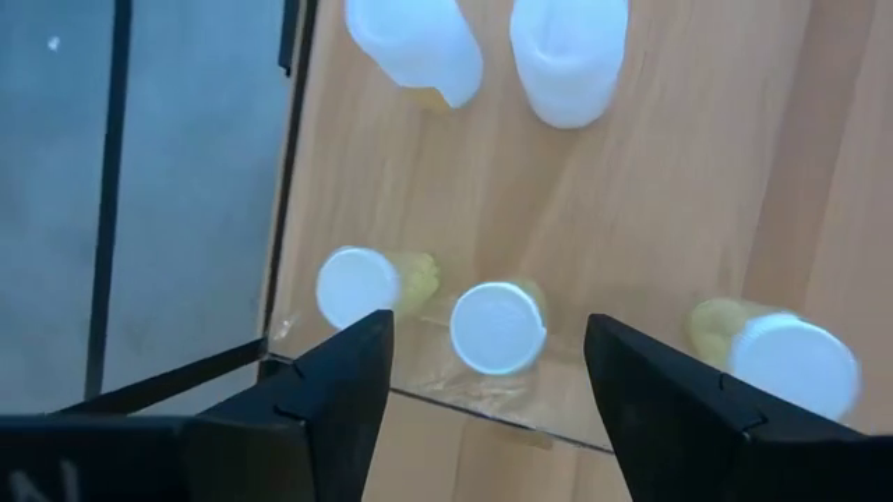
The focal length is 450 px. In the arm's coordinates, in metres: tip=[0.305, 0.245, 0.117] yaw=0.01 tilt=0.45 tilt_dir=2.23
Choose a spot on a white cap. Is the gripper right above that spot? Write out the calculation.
White cap: at (497, 329)
Going straight down, the gripper lands at: (506, 322)
Gap right in the picture ≈ -0.002 m
Gap up in the picture ≈ -0.003 m
Picture right, in the arm's axes = (cos(yaw), sin(yaw)) = (cos(0.01), sin(0.01)) = (1.000, 0.010)
Picture up, in the arm's axes = (-sin(yaw), cos(yaw)) = (-0.010, 1.000)
Move = gap right * picture right + gap up * picture up = -0.002 * (1.000, 0.010) + (-0.003) * (-0.010, 1.000) = (-0.002, -0.003) m
Goal = tip + move = (0.305, 0.245) + (-0.002, -0.003) = (0.303, 0.242) m
Length of the move = sqrt((-0.002)^2 + (-0.003)^2) = 0.004 m
Lined up (within 0.02 m)? 0.004 < 0.02, so yes
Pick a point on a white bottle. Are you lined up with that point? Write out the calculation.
White bottle: at (568, 32)
Going straight down, the gripper lands at: (506, 322)
Gap right in the picture ≈ 0.018 m
Gap up in the picture ≈ 0.079 m
Picture right, in the arm's axes = (cos(yaw), sin(yaw)) = (cos(0.01), sin(0.01)) = (1.000, 0.010)
Picture up, in the arm's axes = (-sin(yaw), cos(yaw)) = (-0.010, 1.000)
Move = gap right * picture right + gap up * picture up = 0.018 * (1.000, 0.010) + 0.079 * (-0.010, 1.000) = (0.017, 0.079) m
Goal = tip + move = (0.305, 0.245) + (0.017, 0.079) = (0.322, 0.324) m
Length of the move = sqrt(0.017^2 + 0.079^2) = 0.081 m
Lined up (within 0.02 m)? 0.081 >= 0.02, so no
